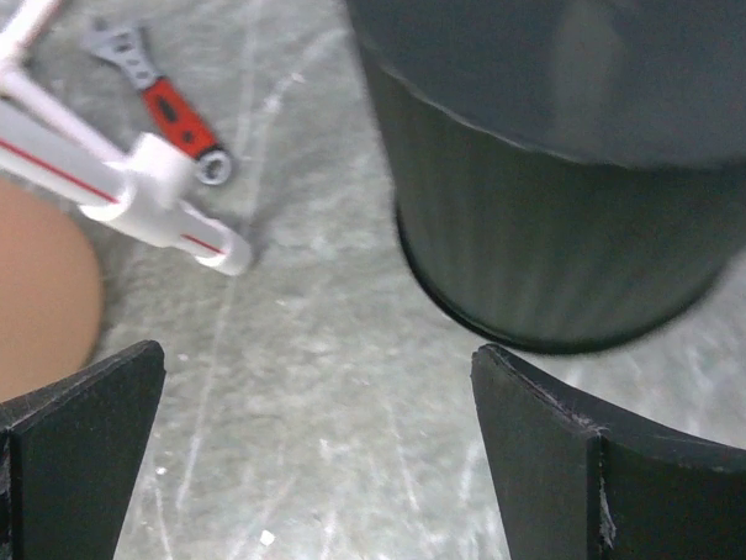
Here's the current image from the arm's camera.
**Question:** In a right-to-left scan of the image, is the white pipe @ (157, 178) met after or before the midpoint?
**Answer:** after

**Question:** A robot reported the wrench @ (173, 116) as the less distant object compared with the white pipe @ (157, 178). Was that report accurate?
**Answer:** no

